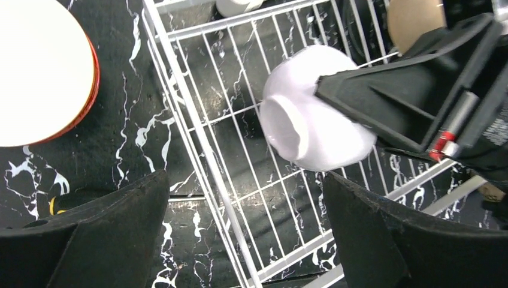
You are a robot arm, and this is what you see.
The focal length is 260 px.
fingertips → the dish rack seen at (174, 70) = 9 centimetres
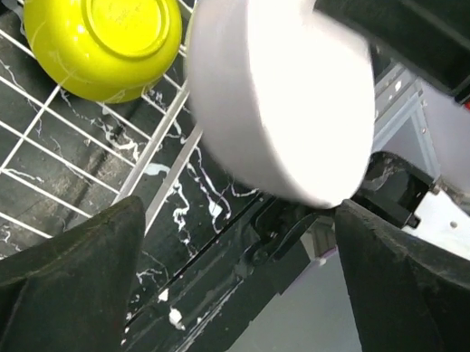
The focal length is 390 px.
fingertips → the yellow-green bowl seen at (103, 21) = 17 centimetres
